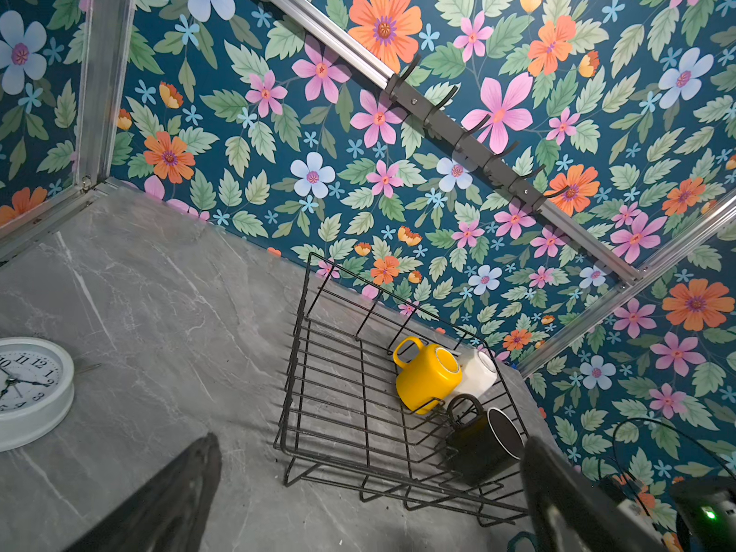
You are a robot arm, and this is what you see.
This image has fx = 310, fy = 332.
Q: What direction, left or right, puts the gripper in line with the white clock located at (7, 392)? Reply in plain English.
A: Confirmed: left.
Q: If the gripper moves 9 centimeters in the direction it points, is it still short of the white clock located at (7, 392), or not? True or false?
A: true
